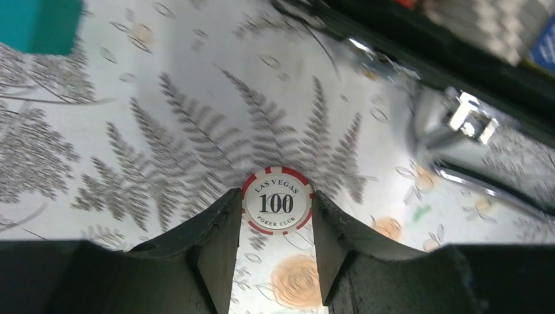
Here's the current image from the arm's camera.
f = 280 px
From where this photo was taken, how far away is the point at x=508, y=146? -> 5.8 inches.
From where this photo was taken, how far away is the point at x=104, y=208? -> 6.0 inches.
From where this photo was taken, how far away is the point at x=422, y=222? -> 6.3 inches.
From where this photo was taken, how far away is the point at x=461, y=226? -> 6.4 inches.
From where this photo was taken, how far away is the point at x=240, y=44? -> 5.1 inches.
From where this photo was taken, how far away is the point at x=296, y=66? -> 5.2 inches.
